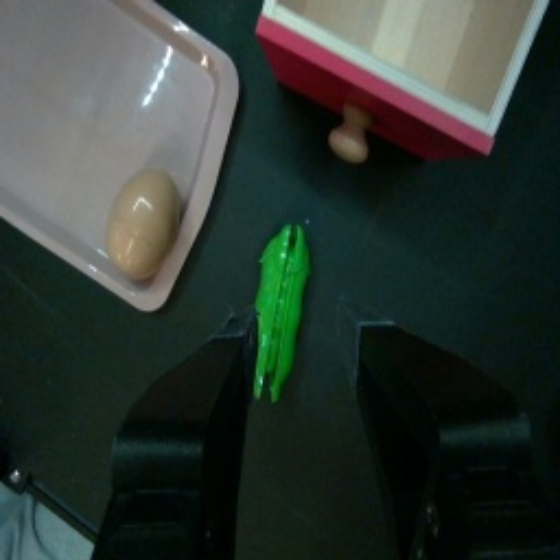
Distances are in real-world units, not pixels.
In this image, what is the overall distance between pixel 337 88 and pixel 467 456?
148mm

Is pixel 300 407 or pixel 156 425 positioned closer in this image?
pixel 156 425

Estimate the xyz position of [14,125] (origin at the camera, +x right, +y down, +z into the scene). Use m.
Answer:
(-0.210, -0.092, 0.269)

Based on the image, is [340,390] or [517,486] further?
[340,390]

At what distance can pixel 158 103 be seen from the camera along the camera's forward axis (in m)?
0.255

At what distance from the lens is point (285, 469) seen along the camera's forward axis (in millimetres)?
271

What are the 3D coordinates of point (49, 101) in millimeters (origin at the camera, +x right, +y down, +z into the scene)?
(-179, -105, 264)

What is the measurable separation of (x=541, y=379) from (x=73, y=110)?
0.378m

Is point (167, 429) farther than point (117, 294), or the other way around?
point (117, 294)

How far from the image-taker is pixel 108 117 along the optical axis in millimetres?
260

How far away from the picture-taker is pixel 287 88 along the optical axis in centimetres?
24.4

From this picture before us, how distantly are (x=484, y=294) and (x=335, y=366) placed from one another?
11.2 centimetres

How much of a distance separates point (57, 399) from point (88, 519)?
0.275ft

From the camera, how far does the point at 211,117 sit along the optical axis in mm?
250

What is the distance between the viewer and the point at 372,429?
113 mm

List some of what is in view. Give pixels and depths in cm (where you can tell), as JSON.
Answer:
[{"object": "drawer", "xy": [416, 77]}, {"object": "green pea pod", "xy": [283, 316], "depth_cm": 23.3}, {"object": "tray", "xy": [99, 154], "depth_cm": 26.4}]

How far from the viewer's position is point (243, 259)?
259mm

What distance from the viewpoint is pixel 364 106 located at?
0.182 meters
